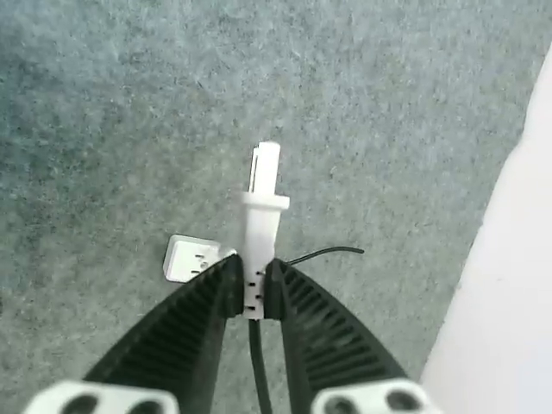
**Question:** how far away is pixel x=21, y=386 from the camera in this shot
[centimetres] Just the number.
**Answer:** 26.3

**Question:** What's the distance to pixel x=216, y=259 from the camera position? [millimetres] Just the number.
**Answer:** 287

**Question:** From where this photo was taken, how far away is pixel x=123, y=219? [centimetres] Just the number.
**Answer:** 26.8

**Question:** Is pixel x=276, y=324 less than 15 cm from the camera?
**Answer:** No

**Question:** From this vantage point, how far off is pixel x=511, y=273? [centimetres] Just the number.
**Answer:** 43.2

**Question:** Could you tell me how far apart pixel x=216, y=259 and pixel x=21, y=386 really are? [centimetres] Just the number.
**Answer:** 15.6

